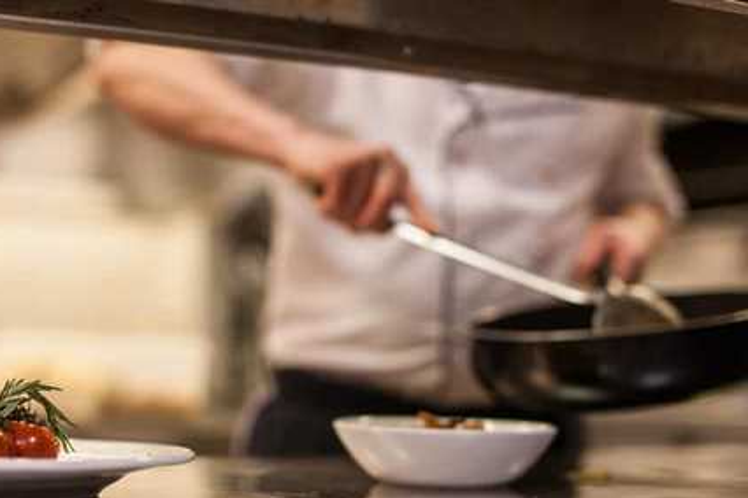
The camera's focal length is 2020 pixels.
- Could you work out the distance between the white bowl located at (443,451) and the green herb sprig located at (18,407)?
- The 3D distance between the white bowl located at (443,451) and the green herb sprig located at (18,407) comes to 29 cm.
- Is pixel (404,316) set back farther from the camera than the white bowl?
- Yes.
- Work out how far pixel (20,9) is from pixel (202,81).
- In the real scene, pixel (20,9) and pixel (202,81) are separated by 61 cm, point to point.
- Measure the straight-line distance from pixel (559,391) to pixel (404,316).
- distance from pixel (559,391) to pixel (404,316) is roughly 38 cm
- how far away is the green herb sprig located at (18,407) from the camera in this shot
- The camera is separated from the green herb sprig located at (18,407) by 126 cm.
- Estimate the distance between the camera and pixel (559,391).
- The depth at pixel (559,391) is 155 cm.
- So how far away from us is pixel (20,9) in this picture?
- The picture puts pixel (20,9) at a depth of 125 cm.
